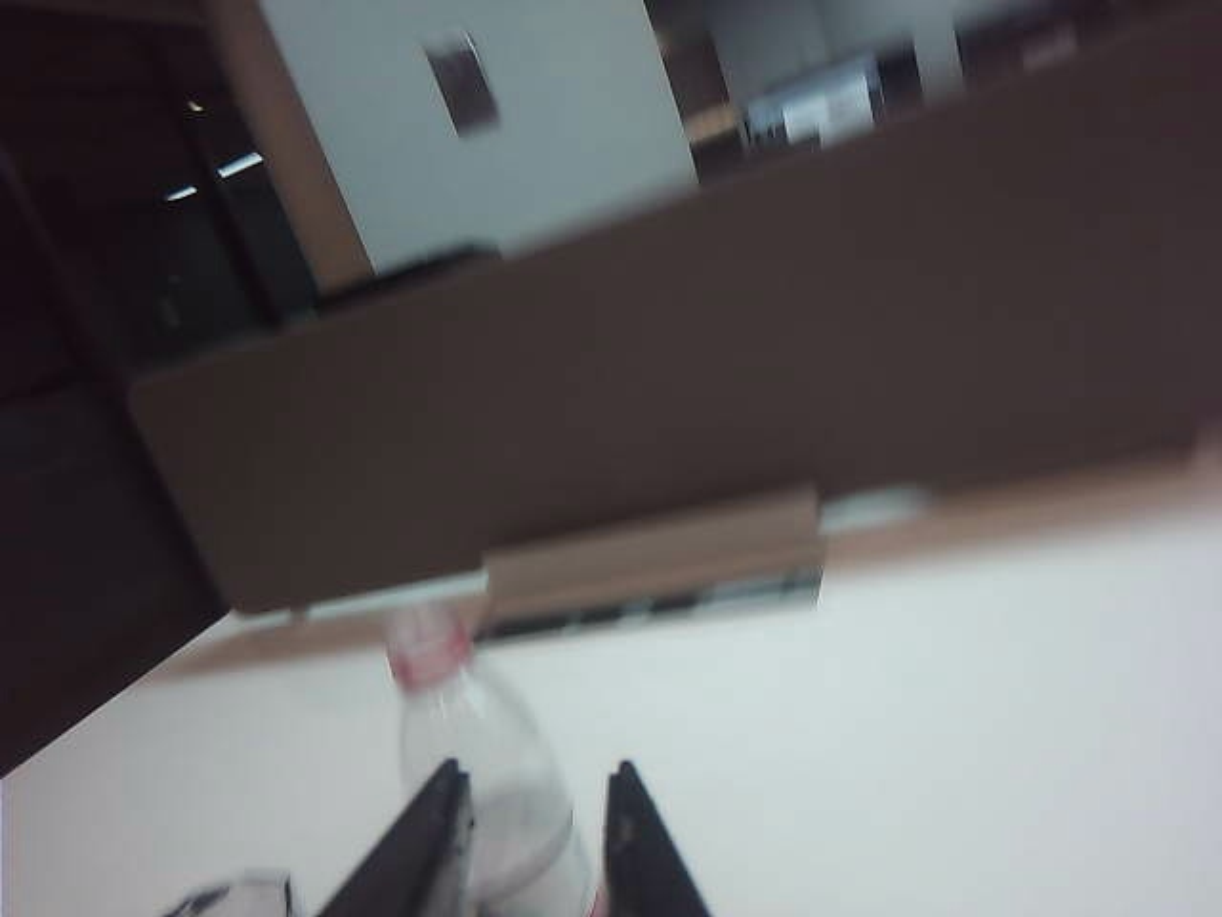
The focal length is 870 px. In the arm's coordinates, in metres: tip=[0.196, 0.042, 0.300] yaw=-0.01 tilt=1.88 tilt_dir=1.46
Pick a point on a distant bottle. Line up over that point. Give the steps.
Distant bottle: pixel (480, 755)
Going straight down, the gripper lands: below the picture
Gap right in the picture ≈ -0.089 m
Gap up in the picture ≈ 0.224 m
Picture right, in the arm's axes = (cos(yaw), sin(yaw)) = (cos(-0.01), sin(-0.01)) = (1.000, -0.010)
Picture up, in the arm's axes = (-sin(yaw), cos(yaw)) = (0.010, 1.000)
Move = gap right × picture right + gap up × picture up = -0.089 × (1.000, -0.010) + 0.224 × (0.010, 1.000) = (-0.087, 0.225) m
New position = tip + move = (0.196, 0.042) + (-0.087, 0.225) = (0.109, 0.267) m
Distance to move = √((-0.087)² + 0.225²) = 0.241 m
Already lined up (within 0.02 m)? 0.241 ≥ 0.02, so no
